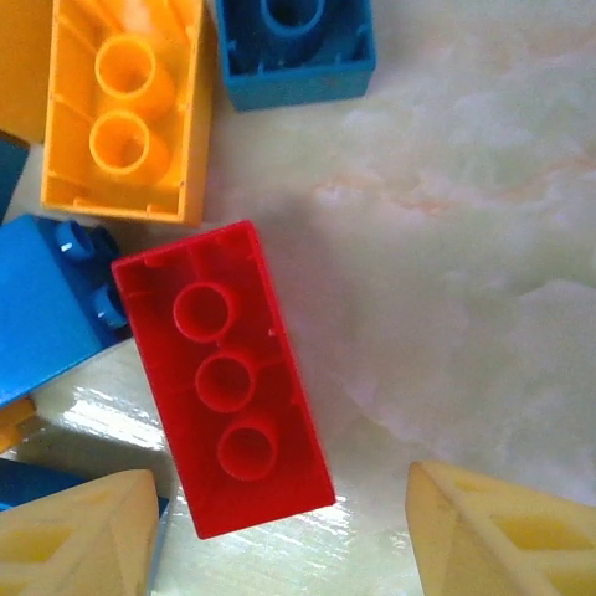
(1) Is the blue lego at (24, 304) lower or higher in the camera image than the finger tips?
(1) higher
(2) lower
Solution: (1) higher
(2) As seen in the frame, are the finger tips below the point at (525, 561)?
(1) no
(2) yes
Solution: (1) no
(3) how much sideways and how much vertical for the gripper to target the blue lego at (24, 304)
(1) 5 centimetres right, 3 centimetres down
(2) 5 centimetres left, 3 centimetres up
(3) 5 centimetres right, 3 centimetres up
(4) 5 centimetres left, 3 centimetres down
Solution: (2) 5 centimetres left, 3 centimetres up
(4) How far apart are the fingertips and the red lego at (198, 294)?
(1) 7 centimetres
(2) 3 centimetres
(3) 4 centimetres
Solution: (3) 4 centimetres
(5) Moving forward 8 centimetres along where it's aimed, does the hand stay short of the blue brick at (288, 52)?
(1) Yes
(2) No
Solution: (2) No
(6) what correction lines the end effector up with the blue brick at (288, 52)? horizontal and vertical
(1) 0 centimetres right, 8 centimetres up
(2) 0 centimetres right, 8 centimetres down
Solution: (1) 0 centimetres right, 8 centimetres up
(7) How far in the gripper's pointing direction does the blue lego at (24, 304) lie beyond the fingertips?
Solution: 2 centimetres.
